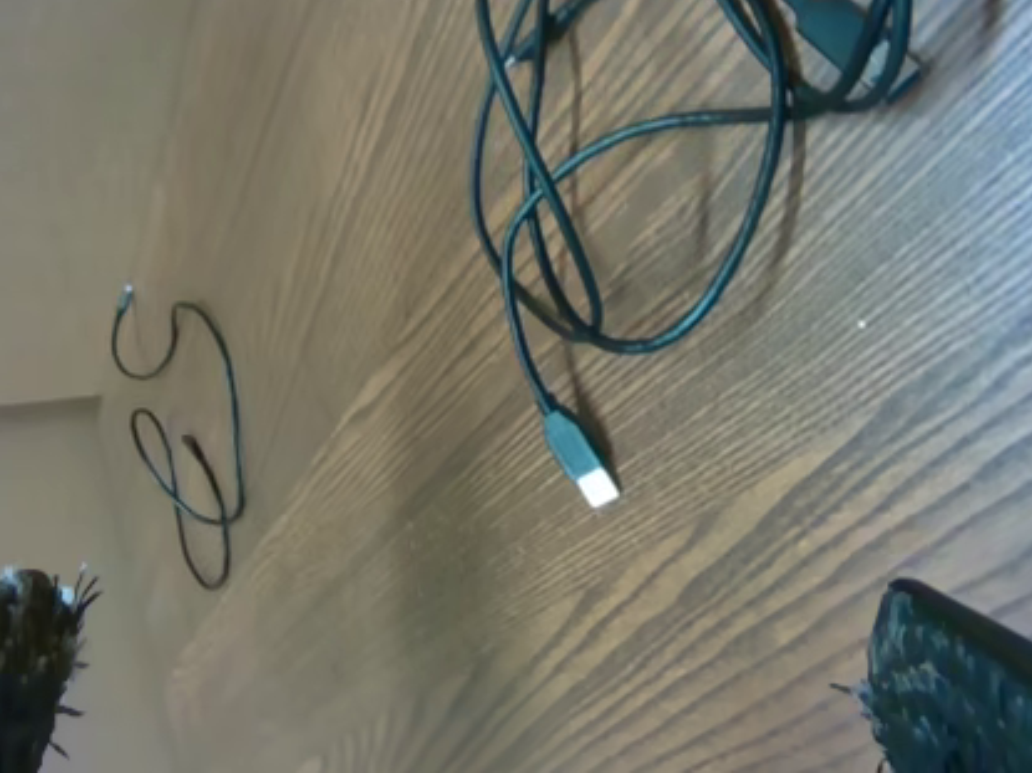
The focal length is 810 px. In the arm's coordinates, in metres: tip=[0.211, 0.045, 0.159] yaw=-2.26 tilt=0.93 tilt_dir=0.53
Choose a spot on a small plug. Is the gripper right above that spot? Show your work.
Small plug: at (570, 446)
Where the gripper would land: (1023, 400)
Gap right in the image: about -0.149 m
Gap up in the image: about -0.046 m
Image right, in the arm's axes = (cos(yaw), sin(yaw)) = (cos(-2.26), sin(-2.26)) = (-0.636, -0.772)
Image up, in the arm's axes = (-sin(yaw), cos(yaw)) = (0.772, -0.636)
Move = gap right * image right + gap up * image up = -0.149 * (-0.636, -0.772) + (-0.046) * (0.772, -0.636) = (0.059, 0.144) m
Goal = tip + move = (0.211, 0.045) + (0.059, 0.144) = (0.270, 0.189) m
Distance to move = sqrt(0.059^2 + 0.144^2) = 0.156 m
Lined up (within 0.02 m)? 0.156 >= 0.02, so no
